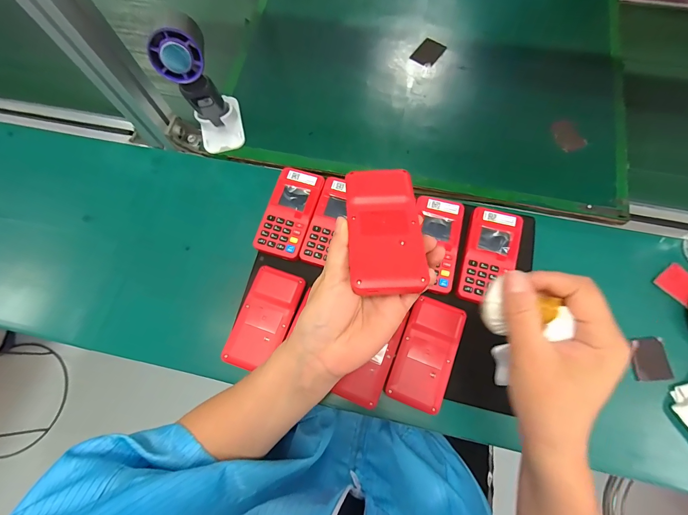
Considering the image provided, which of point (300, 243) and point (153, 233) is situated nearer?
point (300, 243)

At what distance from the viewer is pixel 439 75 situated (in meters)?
0.52

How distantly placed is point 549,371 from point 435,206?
255 mm

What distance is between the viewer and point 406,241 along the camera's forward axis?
270 millimetres

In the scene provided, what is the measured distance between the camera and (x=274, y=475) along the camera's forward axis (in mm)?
287

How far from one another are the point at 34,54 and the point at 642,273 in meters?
1.44

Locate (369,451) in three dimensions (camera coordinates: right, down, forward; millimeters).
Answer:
(31, 229, 381)

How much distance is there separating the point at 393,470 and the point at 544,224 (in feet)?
1.22

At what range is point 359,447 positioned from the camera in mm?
382

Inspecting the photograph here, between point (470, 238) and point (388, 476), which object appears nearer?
point (388, 476)

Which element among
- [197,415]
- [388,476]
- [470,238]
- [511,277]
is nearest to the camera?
[511,277]

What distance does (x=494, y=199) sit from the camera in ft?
1.45

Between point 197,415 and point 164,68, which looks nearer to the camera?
point 197,415

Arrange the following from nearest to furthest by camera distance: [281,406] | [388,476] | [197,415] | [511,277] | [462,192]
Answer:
1. [511,277]
2. [281,406]
3. [197,415]
4. [388,476]
5. [462,192]

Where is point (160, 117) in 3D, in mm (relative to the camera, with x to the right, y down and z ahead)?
(-261, -200, 473)

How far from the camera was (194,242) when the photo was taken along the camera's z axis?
1.561 feet

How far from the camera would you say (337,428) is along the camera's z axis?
1.328 ft

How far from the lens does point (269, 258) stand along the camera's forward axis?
42.9 centimetres

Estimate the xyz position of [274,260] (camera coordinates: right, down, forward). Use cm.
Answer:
(-9.0, 0.4, 42.7)

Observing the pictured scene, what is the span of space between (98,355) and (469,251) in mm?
1225

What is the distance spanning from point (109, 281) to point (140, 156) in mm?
197

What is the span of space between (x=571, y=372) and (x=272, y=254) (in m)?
0.33

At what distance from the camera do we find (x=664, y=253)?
418 millimetres
